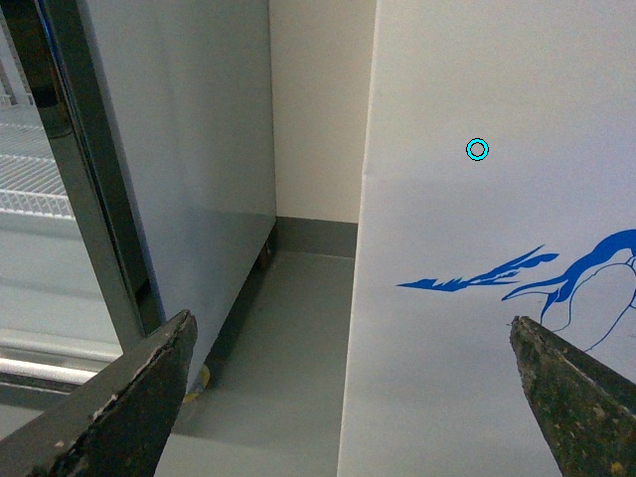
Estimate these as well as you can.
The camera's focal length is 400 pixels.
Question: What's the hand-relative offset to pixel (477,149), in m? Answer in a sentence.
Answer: Expressed in the hand's own frame, the displacement to pixel (477,149) is 0.081 m right, 0.004 m up and 0.142 m forward.

